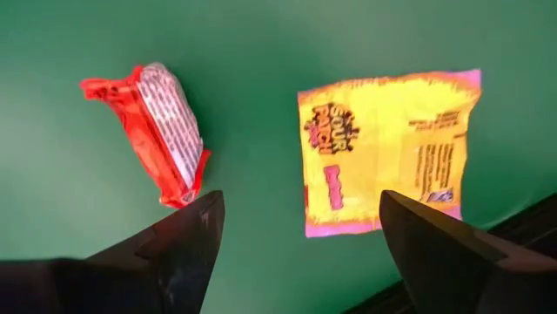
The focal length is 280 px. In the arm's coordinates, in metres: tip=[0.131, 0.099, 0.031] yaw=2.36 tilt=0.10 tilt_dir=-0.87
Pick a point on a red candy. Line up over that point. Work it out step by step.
Red candy: at (157, 131)
Spot straight below the gripper: (305, 171)
Gap right in the picture ≈ -0.061 m
Gap up in the picture ≈ 0.024 m
Picture right, in the arm's axes = (cos(yaw), sin(yaw)) = (cos(2.36), sin(2.36)) = (-0.710, 0.704)
Picture up, in the arm's axes = (-sin(yaw), cos(yaw)) = (-0.704, -0.710)
Move = gap right × picture right + gap up × picture up = -0.061 × (-0.710, 0.704) + 0.024 × (-0.704, -0.710) = (0.026, -0.060) m
New position = tip + move = (0.131, 0.099) + (0.026, -0.060) = (0.157, 0.039) m
Length of the move = √(0.026² + (-0.060)²) = 0.065 m
Already lined up (within 0.02 m)? 0.065 ≥ 0.02, so no
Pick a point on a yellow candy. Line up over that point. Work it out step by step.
Yellow candy: at (387, 161)
Spot straight below the gripper: (305, 171)
Gap right in the picture ≈ 0.038 m
Gap up in the picture ≈ 0.007 m
Picture right, in the arm's axes = (cos(yaw), sin(yaw)) = (cos(2.36), sin(2.36)) = (-0.710, 0.704)
Picture up, in the arm's axes = (-sin(yaw), cos(yaw)) = (-0.704, -0.710)
Move = gap right × picture right + gap up × picture up = 0.038 × (-0.710, 0.704) + 0.007 × (-0.704, -0.710) = (-0.032, 0.022) m
New position = tip + move = (0.131, 0.099) + (-0.032, 0.022) = (0.099, 0.121) m
Length of the move = √((-0.032)² + 0.022²) = 0.039 m
Already lined up (within 0.02 m)? 0.039 ≥ 0.02, so no
